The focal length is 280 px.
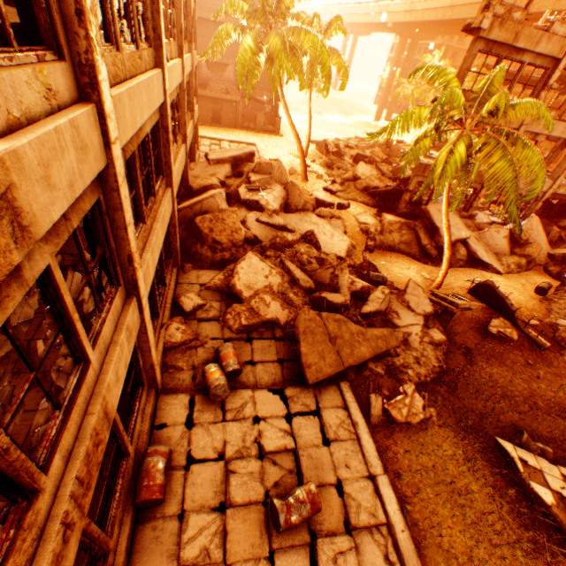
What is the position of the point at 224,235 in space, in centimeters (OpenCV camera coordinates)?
(-237, -191, 1140)

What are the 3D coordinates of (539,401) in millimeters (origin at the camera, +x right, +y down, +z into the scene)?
(9106, 4216, 10031)

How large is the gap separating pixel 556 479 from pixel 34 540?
37.3 ft

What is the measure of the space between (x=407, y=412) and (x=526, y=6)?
1732cm

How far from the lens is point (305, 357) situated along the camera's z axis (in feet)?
26.2

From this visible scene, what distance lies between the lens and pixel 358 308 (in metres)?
10.7

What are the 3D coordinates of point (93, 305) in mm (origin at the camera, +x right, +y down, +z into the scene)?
(-3270, 389, 4879)

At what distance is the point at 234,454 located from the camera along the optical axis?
650cm

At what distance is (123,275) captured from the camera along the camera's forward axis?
4.79 metres

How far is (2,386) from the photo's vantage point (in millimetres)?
3629

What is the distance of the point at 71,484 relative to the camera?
2.95m

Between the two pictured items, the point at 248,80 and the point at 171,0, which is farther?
the point at 248,80

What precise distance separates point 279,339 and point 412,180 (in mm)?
12813

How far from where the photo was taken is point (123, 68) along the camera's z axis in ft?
15.0

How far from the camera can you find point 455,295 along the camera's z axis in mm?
13250

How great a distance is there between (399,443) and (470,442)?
2536 millimetres

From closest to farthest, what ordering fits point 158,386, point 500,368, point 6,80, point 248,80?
point 6,80
point 158,386
point 500,368
point 248,80

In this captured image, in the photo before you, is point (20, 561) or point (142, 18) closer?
point (20, 561)

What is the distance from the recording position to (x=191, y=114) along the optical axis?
53.0 feet

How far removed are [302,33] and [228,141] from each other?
1170cm

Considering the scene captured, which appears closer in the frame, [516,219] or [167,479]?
[167,479]

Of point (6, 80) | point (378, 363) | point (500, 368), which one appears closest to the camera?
point (6, 80)

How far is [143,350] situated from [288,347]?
15.0 feet
